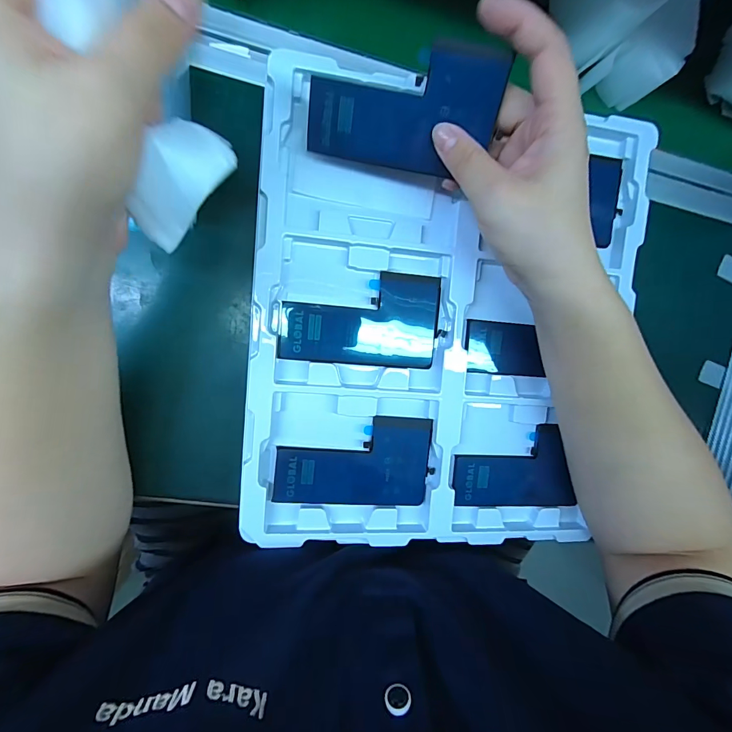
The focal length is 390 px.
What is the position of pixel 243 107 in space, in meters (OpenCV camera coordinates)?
(-0.084, -0.176, 0.265)

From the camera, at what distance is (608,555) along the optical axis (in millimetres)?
290

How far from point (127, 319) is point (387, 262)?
184mm

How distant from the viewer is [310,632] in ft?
0.66

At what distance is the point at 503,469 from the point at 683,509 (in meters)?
0.11

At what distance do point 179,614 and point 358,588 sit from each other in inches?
3.83

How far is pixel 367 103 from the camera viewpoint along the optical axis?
0.23m

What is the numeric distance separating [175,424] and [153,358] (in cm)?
5.1

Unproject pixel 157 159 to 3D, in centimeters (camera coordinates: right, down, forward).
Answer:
(-9.7, -9.7, 18.1)

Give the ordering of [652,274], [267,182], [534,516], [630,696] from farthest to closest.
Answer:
[652,274] → [534,516] → [267,182] → [630,696]

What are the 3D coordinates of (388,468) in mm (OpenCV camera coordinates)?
(16, 75, 282)

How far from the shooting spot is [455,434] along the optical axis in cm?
28.3

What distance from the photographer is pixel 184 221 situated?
202 millimetres

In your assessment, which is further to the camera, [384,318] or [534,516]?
[534,516]

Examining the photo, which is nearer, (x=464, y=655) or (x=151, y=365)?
(x=464, y=655)

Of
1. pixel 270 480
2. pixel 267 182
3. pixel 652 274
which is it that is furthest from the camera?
pixel 652 274

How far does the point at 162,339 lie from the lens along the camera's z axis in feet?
0.91

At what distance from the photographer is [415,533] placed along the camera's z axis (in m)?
0.28

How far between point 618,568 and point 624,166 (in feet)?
0.98

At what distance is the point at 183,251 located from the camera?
271mm

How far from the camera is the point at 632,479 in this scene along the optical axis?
0.860 ft

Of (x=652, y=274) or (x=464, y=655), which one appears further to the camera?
(x=652, y=274)

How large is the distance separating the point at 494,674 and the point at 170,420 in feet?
0.83
